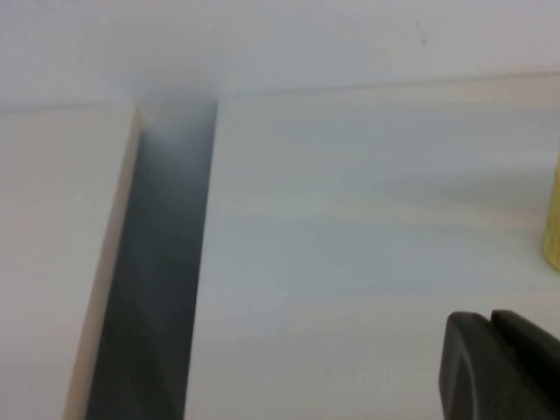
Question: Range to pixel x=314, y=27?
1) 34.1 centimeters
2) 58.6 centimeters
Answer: 2

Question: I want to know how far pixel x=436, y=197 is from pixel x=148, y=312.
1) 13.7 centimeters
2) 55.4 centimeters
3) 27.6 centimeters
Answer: 2

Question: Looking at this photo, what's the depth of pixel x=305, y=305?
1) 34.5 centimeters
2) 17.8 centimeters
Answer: 1

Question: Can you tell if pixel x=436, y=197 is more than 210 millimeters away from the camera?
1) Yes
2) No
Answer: 1

